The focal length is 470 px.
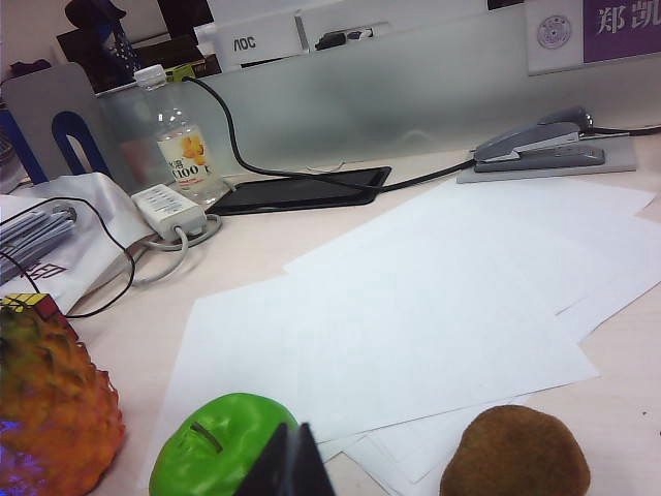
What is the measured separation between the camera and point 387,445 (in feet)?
0.919

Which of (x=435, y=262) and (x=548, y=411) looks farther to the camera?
(x=435, y=262)

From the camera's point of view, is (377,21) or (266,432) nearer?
(266,432)

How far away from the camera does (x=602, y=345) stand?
303 mm

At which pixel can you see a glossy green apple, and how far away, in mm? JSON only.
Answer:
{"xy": [212, 450], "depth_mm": 232}

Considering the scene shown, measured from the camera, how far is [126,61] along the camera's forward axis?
0.912 metres

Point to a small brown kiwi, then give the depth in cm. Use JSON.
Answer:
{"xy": [515, 455], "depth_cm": 20.3}

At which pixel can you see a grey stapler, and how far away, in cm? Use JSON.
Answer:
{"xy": [542, 145], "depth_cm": 52.4}

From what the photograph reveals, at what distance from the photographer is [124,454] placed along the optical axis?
0.329 meters

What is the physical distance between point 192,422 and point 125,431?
0.138m

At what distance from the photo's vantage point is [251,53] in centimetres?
92.0

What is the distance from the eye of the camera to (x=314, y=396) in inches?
12.94

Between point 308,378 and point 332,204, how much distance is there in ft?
0.985

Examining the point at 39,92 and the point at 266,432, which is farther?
the point at 39,92

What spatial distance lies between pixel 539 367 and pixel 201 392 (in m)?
0.244

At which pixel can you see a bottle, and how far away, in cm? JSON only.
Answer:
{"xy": [184, 150], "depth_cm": 68.5}

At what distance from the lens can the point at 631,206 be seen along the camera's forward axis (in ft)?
1.406

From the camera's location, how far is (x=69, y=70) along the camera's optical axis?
2.501ft

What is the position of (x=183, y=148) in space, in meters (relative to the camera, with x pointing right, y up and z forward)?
(-0.222, 0.143, 0.684)

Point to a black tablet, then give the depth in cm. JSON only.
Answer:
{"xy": [301, 190], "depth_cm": 66.1}

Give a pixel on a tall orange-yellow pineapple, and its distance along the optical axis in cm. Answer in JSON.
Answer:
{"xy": [52, 414], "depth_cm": 27.2}

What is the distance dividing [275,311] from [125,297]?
0.208 m

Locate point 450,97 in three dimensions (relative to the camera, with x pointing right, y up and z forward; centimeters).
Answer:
(15.2, 19.8, 62.8)
